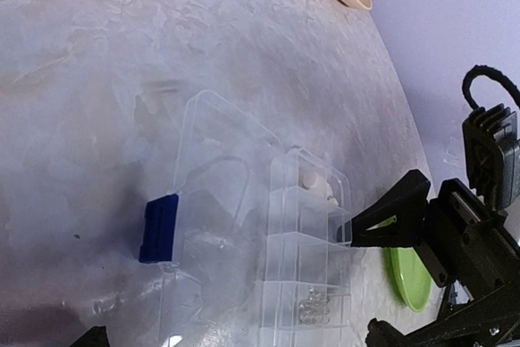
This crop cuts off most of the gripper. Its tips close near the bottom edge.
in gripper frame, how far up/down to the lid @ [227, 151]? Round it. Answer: up by 0.03 m
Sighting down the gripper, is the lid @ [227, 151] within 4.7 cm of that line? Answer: yep
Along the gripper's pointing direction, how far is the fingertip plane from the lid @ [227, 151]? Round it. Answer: 0.09 m
